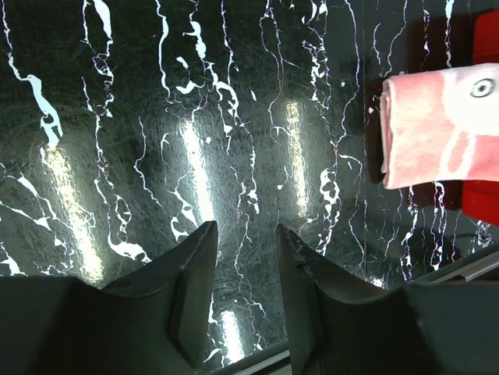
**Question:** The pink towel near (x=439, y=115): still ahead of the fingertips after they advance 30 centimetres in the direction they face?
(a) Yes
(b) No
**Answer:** b

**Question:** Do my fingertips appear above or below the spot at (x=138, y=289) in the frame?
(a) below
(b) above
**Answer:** b

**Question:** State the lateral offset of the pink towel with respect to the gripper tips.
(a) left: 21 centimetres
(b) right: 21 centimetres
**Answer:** b

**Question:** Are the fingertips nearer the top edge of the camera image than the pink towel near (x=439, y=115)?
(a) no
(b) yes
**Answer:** a

